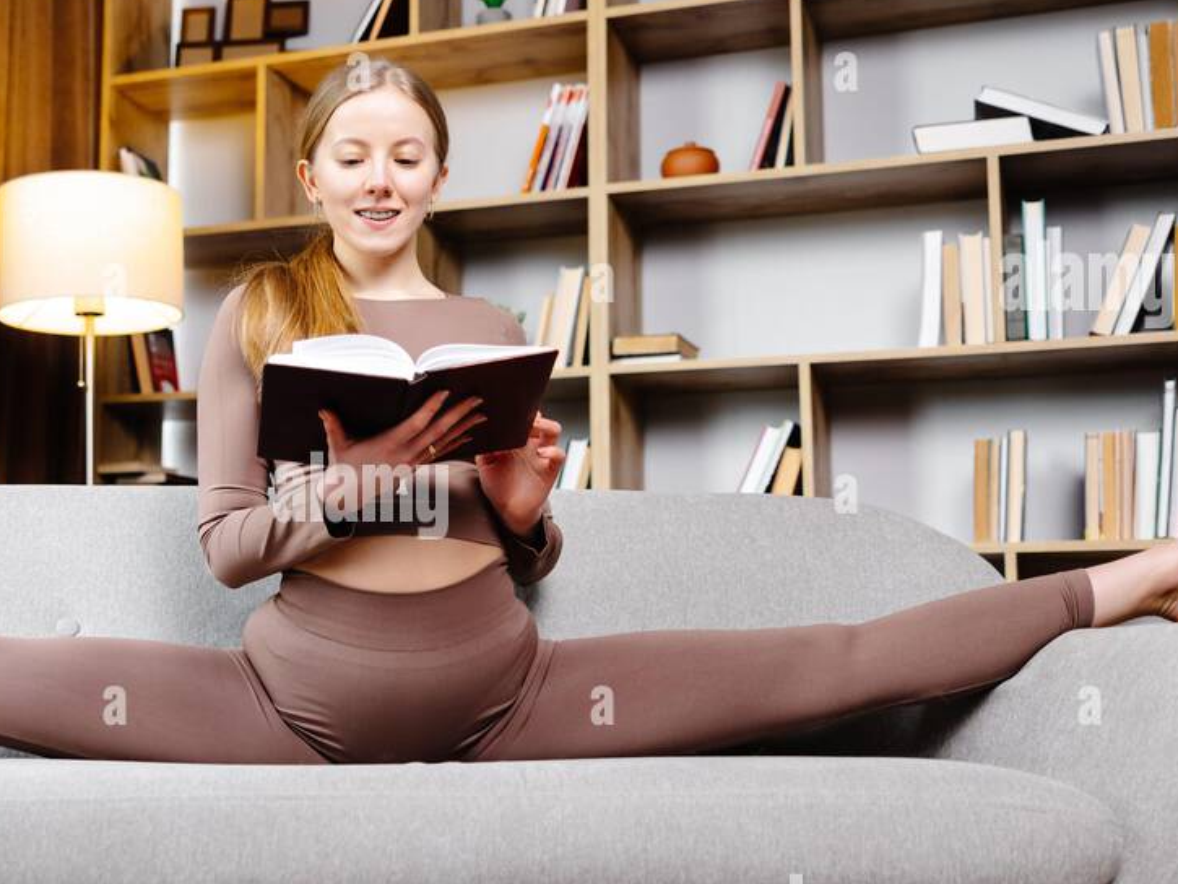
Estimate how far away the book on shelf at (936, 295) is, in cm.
299.0
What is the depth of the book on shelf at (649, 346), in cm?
313.5
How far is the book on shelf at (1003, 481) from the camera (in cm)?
295.5
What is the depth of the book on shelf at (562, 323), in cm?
323.6
